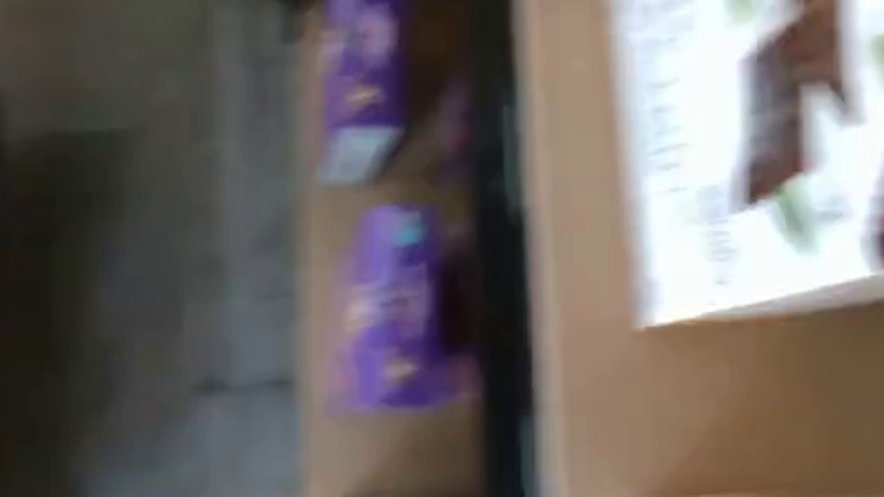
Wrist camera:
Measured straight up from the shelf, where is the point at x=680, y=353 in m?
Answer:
about 0.000 meters
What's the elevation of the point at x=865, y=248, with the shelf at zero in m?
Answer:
about 0.112 meters
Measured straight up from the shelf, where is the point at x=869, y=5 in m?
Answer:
about 0.129 meters
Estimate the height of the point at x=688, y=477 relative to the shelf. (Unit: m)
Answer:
about 0.000 meters
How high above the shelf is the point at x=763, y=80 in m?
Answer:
about 0.088 meters
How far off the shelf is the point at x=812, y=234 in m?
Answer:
about 0.095 meters
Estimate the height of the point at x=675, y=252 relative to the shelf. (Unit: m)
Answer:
about 0.028 meters
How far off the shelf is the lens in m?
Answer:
about 0.292 meters
